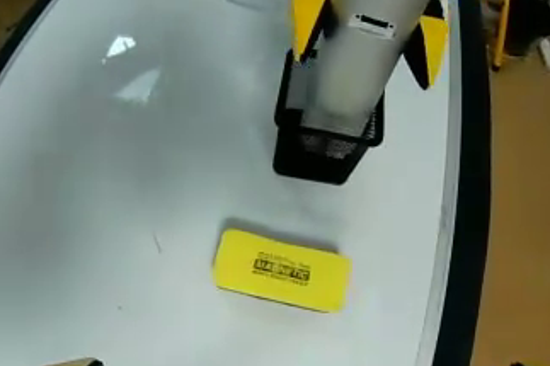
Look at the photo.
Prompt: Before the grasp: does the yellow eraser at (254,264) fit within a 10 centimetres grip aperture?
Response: yes

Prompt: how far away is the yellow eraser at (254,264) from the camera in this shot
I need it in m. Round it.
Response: around 0.29 metres

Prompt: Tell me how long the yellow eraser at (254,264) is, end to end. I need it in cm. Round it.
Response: around 11 centimetres

